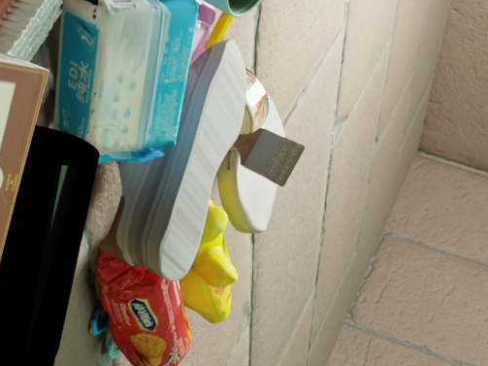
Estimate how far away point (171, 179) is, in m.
0.748
